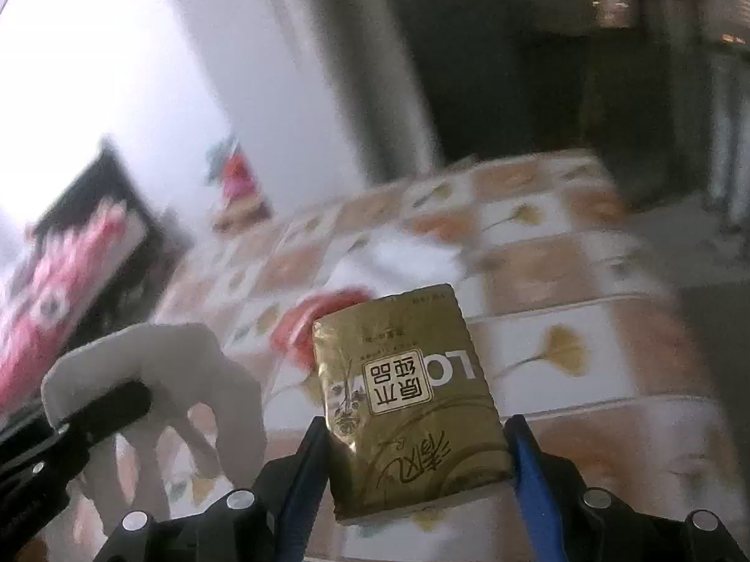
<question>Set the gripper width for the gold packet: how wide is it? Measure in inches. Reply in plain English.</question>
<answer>The span of the gold packet from edge to edge is 2.0 inches.</answer>
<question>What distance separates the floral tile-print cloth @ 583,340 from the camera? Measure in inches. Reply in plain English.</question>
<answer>The floral tile-print cloth @ 583,340 appears at a camera distance of 9.1 inches.</answer>
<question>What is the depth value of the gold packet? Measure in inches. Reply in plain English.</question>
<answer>The depth of the gold packet is 4.3 inches.</answer>
